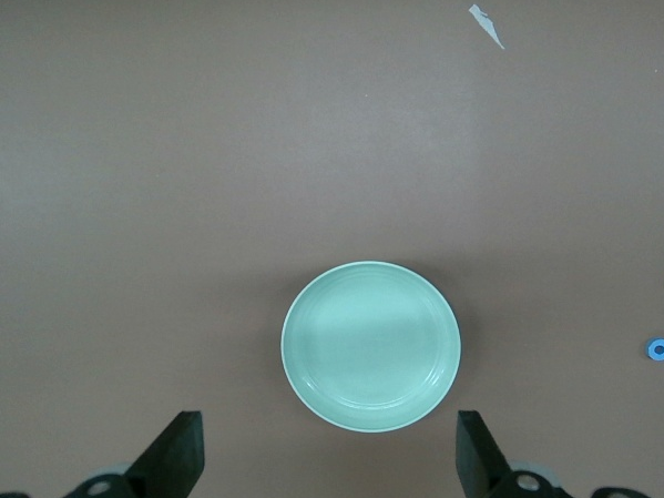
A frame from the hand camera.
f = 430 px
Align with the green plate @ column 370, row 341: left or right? To line up with the green plate @ column 370, row 341, the gripper must shift right.
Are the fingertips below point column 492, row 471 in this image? No.
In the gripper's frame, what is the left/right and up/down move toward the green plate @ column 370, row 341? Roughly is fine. Aligning the claw with the green plate @ column 370, row 341 in the gripper's own frame takes 0.02 m to the right and 0.06 m down.
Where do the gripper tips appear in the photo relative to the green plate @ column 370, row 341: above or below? In the photo, the gripper tips are below the green plate @ column 370, row 341.
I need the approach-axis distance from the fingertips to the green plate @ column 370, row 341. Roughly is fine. Moving straight along its axis, the tool tip reaches the level of the green plate @ column 370, row 341 after 0.32 m.
